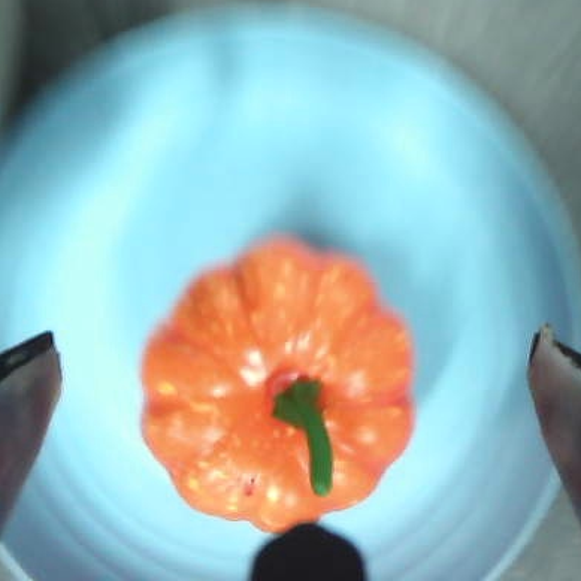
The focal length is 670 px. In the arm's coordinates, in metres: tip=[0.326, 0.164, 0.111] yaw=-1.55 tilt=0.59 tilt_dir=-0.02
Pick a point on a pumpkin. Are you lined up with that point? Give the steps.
Pumpkin: pixel (278, 378)
Going straight down, the gripper lands at: (290, 355)
Offset right in the picture: about -0.003 m
Offset up in the picture: about -0.006 m
Picture right, in the arm's axes = (cos(yaw), sin(yaw)) = (cos(-1.55), sin(-1.55)) = (0.021, -1.000)
Picture up, in the arm's axes = (-sin(yaw), cos(yaw)) = (1.000, 0.021)
Move = offset right * picture right + offset up * picture up = -0.003 * (0.021, -1.000) + (-0.006) * (1.000, 0.021) = (-0.006, 0.003) m
Target = tip + move = (0.326, 0.164) + (-0.006, 0.003) = (0.320, 0.167) m
Length of the move = sqrt((-0.006)^2 + 0.003^2) = 0.007 m
Lined up (within 0.02 m)? 0.007 < 0.02, so yes
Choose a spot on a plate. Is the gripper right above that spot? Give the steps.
Plate: pixel (256, 135)
Going straight down, the gripper lands at: (290, 355)
Offset right in the picture: about -0.011 m
Offset up in the picture: about 0.077 m
Picture right, in the arm's axes = (cos(yaw), sin(yaw)) = (cos(-1.55), sin(-1.55)) = (0.021, -1.000)
Picture up, in the arm's axes = (-sin(yaw), cos(yaw)) = (1.000, 0.021)
Move = offset right * picture right + offset up * picture up = -0.011 * (0.021, -1.000) + 0.077 * (1.000, 0.021) = (0.077, 0.013) m
Target = tip + move = (0.326, 0.164) + (0.077, 0.013) = (0.403, 0.177) m
Length of the move = sqrt(0.077^2 + 0.013^2) = 0.078 m
Lined up (within 0.02 m)? 0.078 >= 0.02, so no
